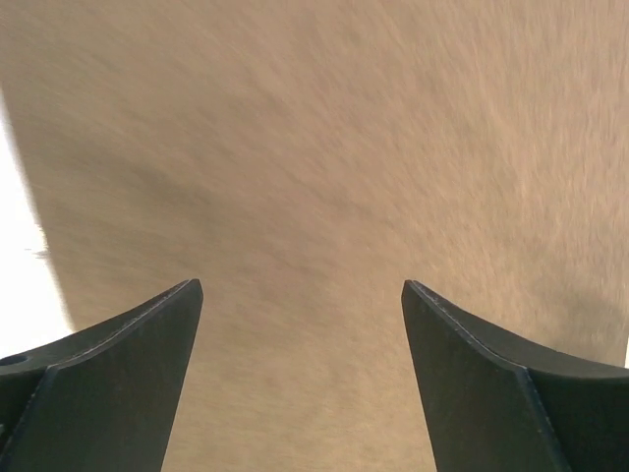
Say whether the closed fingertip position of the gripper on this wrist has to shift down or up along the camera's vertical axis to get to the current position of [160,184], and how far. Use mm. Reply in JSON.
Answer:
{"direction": "up", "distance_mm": 51}

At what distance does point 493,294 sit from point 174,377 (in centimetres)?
27.6

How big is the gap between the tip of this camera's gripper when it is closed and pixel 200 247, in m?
0.11

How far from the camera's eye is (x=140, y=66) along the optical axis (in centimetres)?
20.1

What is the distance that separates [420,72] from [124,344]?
0.24 metres

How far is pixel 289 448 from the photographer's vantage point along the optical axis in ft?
0.95

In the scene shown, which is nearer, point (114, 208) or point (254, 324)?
point (114, 208)

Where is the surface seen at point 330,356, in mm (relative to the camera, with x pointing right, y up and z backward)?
(10, -85, -282)

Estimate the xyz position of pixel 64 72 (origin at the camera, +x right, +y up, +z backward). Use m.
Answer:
(-0.127, 0.084, -0.191)

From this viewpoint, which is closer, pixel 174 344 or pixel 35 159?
pixel 174 344

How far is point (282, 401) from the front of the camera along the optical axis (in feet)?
0.91

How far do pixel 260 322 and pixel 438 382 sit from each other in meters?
0.17

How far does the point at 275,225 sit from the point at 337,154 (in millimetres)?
60

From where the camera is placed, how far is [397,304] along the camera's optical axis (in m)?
0.29

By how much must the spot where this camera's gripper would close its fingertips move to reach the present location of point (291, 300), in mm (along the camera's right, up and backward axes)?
(-11, -22, -112)

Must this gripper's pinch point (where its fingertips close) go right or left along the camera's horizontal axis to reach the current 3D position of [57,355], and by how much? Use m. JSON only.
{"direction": "left", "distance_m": 0.046}

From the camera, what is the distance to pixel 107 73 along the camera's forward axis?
7.74 inches

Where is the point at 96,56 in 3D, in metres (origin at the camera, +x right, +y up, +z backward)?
(-0.112, 0.094, -0.194)

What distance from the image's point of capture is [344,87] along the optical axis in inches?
9.39

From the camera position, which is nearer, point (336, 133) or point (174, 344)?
point (174, 344)

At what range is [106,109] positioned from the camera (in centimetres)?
20.0

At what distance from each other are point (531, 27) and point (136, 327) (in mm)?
318

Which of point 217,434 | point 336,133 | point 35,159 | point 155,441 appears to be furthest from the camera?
point 217,434

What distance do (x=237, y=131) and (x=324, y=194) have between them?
6.7 centimetres

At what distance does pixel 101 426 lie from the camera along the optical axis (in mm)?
82

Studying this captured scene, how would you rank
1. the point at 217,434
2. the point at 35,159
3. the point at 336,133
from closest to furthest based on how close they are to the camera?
1. the point at 35,159
2. the point at 336,133
3. the point at 217,434

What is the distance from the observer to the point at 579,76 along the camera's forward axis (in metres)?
0.30
